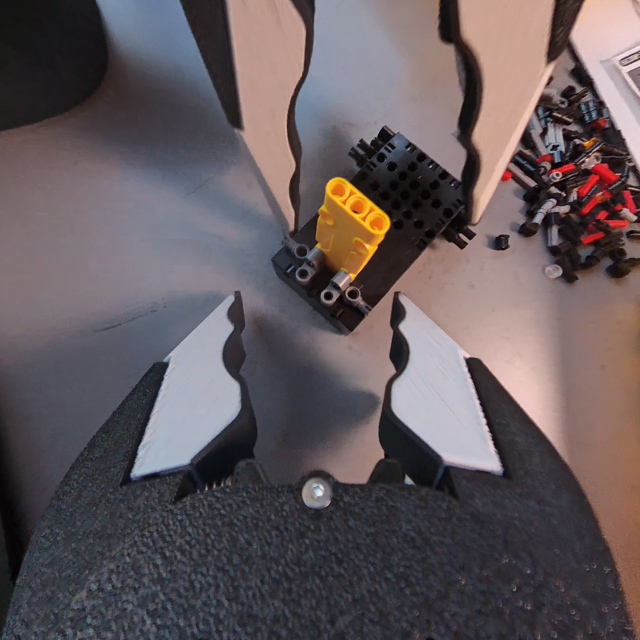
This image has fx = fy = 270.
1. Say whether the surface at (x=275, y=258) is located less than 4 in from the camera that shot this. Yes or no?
No.
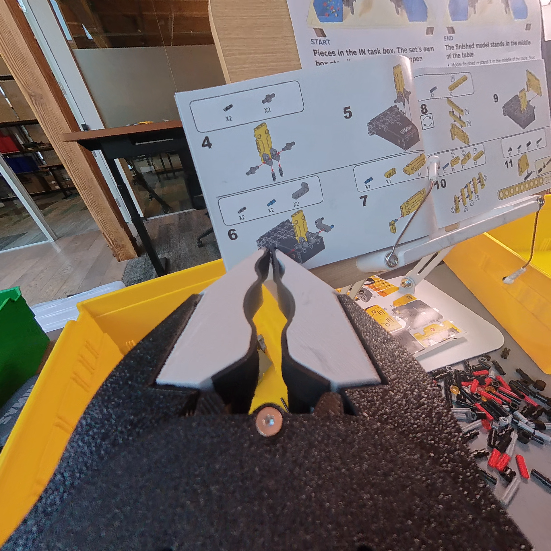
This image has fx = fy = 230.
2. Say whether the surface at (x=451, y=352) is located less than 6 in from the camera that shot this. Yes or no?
No.
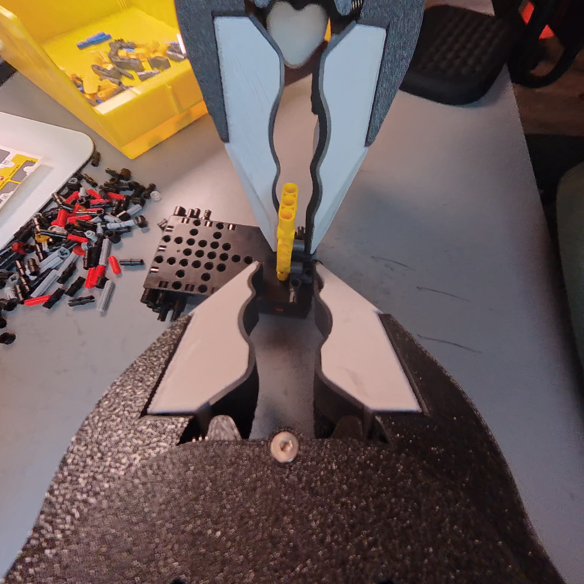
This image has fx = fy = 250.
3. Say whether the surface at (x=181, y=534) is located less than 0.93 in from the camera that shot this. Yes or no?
No.
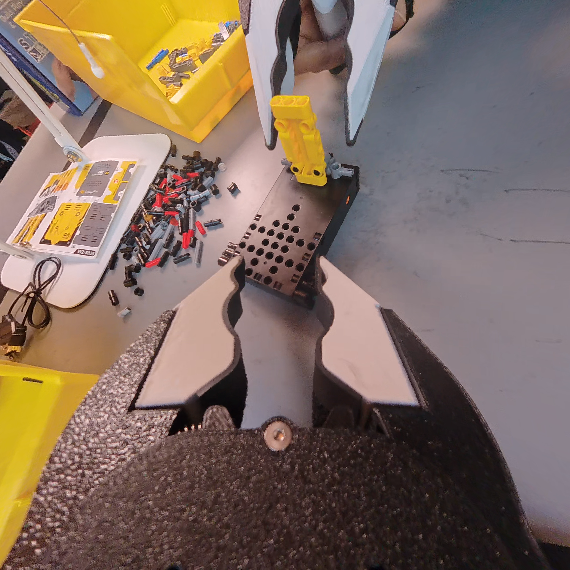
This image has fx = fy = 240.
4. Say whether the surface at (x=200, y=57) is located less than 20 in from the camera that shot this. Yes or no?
Yes.
